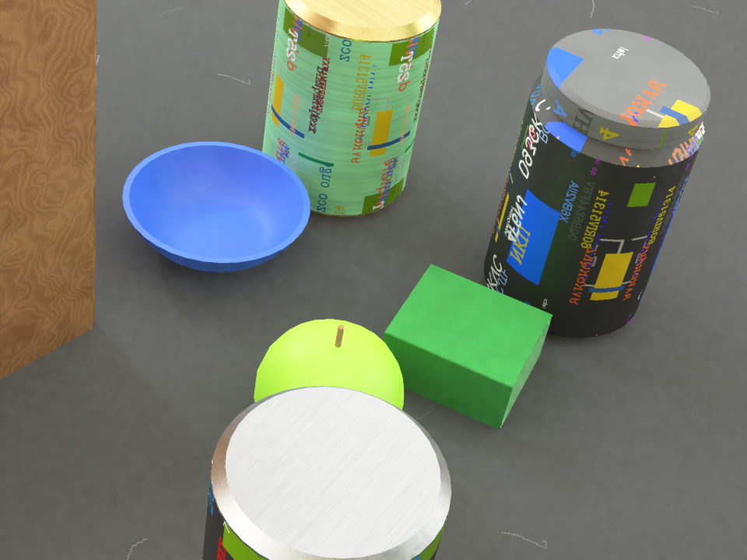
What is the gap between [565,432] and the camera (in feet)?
1.923

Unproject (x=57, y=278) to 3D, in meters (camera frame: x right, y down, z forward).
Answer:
(-0.129, -0.001, 0.552)

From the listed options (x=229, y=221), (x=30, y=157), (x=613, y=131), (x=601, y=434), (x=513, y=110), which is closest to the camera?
(x=30, y=157)

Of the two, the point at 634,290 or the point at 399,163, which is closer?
the point at 634,290

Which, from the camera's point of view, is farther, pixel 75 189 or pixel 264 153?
pixel 264 153

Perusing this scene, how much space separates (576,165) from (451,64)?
23.7 centimetres

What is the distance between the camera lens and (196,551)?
1.688ft

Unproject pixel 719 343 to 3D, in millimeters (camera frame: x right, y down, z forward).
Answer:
(164, 30, 642)

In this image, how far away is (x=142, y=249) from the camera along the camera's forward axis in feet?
2.072

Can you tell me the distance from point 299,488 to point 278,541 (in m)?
0.021

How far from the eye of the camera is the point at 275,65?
0.633 metres

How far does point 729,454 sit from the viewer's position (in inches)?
23.26

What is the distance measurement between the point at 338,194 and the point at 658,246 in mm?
154

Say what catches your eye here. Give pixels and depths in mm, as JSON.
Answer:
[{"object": "can", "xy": [348, 97], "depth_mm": 614}, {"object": "block", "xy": [466, 344], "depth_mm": 577}]

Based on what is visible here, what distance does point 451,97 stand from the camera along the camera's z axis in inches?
29.82

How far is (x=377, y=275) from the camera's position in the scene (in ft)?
2.105

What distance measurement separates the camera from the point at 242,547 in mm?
395

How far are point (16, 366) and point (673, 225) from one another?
339mm
